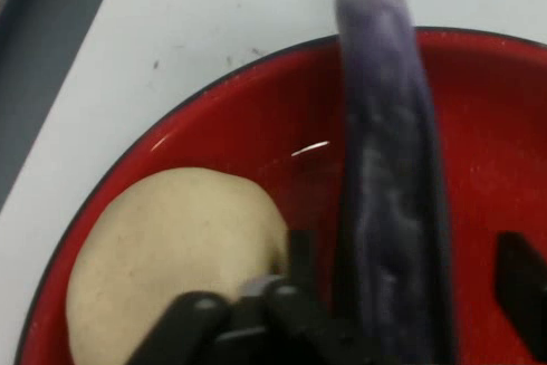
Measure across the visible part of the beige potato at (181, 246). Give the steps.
Actual size ≈ 6.9 cm
Endpoints: (67, 324), (264, 190)
Apparent size = √((264 − 67)² + (324 − 190)²) = 238 px
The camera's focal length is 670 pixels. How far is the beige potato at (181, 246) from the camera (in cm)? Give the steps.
Distance from the camera = focal length × actual size ÷ apparent size = 670 × 6.9 ÷ 238 = 19.4 cm
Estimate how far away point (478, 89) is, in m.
0.244
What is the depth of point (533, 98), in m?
0.236
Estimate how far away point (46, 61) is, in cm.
31.9
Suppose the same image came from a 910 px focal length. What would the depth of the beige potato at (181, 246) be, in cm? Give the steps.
Distance from the camera = focal length × actual size ÷ apparent size = 910 × 6.9 ÷ 238 = 26.4 cm
